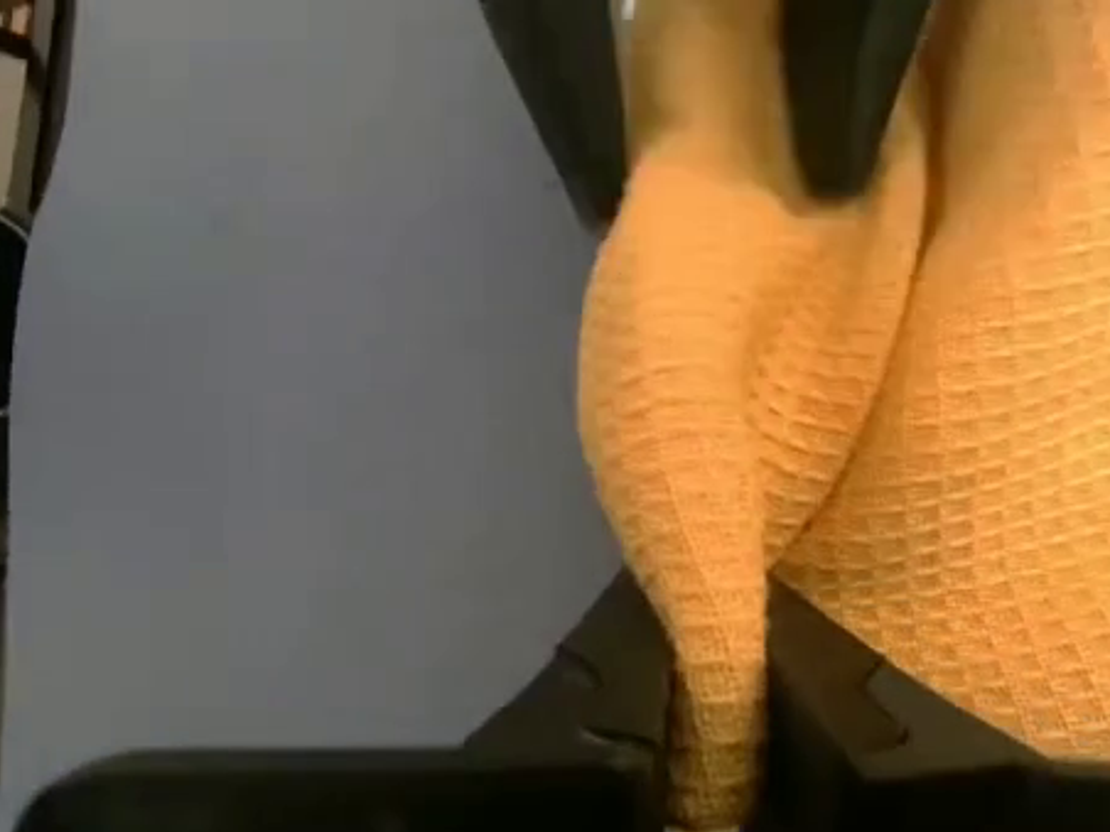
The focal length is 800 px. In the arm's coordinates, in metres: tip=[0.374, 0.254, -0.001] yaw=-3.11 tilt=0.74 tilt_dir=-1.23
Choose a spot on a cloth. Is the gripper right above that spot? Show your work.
Cloth: pixel (1000, 396)
Going straight down, the gripper lands at: (700, 579)
Error right in the picture ≈ 0.042 m
Error up in the picture ≈ 0.023 m
Picture right, in the arm's axes = (cos(yaw), sin(yaw)) = (cos(-3.11), sin(-3.11)) = (-1.000, -0.032)
Picture up, in the arm's axes = (-sin(yaw), cos(yaw)) = (0.032, -1.000)
Move = error right * picture right + error up * picture up = 0.042 * (-1.000, -0.032) + 0.023 * (0.032, -1.000) = (-0.041, -0.024) m
Goal = tip + move = (0.374, 0.254) + (-0.041, -0.024) = (0.333, 0.230) m
Length of the move = sqrt((-0.041)^2 + (-0.024)^2) = 0.048 m
Lined up (within 0.02 m)? 0.048 >= 0.02, so no
